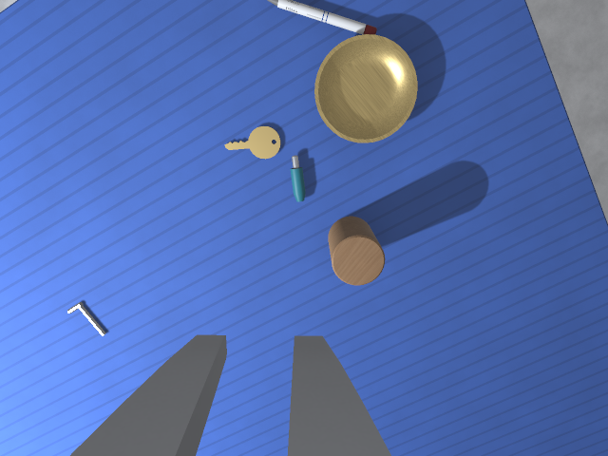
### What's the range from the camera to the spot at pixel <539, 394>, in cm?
About 39.9cm.

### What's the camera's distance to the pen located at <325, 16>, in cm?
About 30.1cm.

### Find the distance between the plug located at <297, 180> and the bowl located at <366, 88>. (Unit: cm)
About 9.5cm.

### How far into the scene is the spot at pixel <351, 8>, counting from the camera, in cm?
About 30.6cm.

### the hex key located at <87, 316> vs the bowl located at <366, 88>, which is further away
The hex key.

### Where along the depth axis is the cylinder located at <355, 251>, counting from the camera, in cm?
About 29.3cm.

